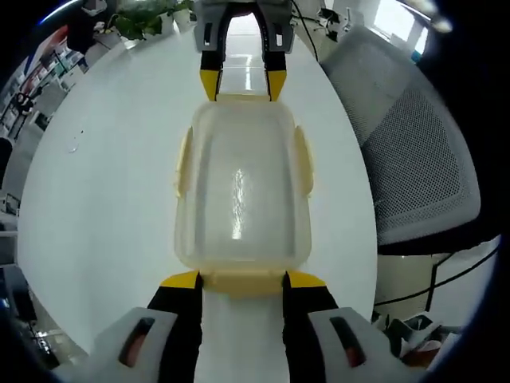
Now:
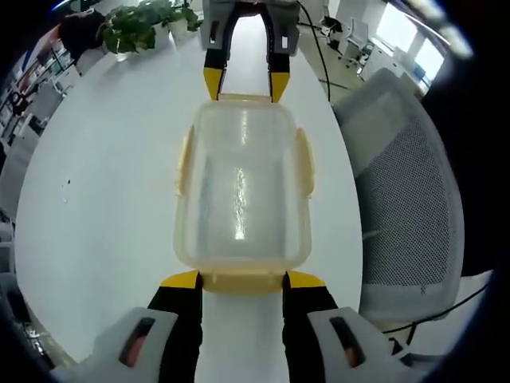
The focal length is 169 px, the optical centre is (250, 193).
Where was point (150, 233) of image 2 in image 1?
[154, 143]
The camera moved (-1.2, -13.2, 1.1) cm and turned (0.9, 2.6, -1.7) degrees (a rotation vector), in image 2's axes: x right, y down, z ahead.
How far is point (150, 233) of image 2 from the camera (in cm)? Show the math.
Match in image 1: (154, 143)
Lens distortion: too large to triangulate
Estimated depth ≈ 20.3 cm
